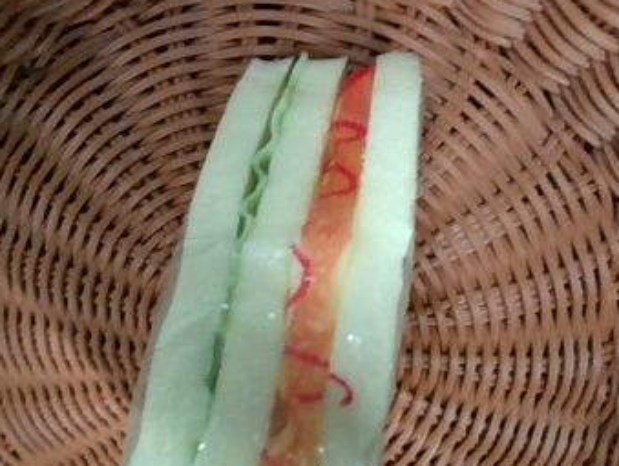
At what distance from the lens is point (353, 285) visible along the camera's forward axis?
147mm

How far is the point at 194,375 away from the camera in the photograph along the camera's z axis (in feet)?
0.464

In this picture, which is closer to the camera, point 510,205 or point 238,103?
point 238,103

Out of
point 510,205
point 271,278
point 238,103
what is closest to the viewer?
point 271,278

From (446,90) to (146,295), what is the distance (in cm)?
10.9

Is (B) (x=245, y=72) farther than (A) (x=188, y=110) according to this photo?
No

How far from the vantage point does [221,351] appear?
0.466ft

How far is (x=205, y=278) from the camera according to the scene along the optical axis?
152mm

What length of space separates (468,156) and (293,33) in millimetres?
60

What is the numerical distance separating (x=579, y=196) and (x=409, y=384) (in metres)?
0.076

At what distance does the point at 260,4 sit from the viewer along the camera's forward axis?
19.9 cm

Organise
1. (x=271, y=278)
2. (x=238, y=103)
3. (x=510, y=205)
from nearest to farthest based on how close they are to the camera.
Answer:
1. (x=271, y=278)
2. (x=238, y=103)
3. (x=510, y=205)

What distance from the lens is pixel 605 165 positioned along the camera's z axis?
196 millimetres

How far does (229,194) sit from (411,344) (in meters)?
0.085

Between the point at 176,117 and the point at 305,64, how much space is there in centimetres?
4.6

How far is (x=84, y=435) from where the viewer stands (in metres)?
0.239

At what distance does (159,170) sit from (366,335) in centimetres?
9.7

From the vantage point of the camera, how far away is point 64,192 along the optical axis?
0.217m

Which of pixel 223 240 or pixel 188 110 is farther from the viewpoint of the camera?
pixel 188 110

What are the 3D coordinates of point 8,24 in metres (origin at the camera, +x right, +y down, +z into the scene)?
(-0.084, -0.058, 0.193)

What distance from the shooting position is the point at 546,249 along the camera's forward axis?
0.675ft

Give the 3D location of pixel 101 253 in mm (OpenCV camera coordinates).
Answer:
(-65, 6, 220)

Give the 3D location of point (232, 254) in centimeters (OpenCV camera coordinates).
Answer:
(-1.7, 0.5, 15.2)
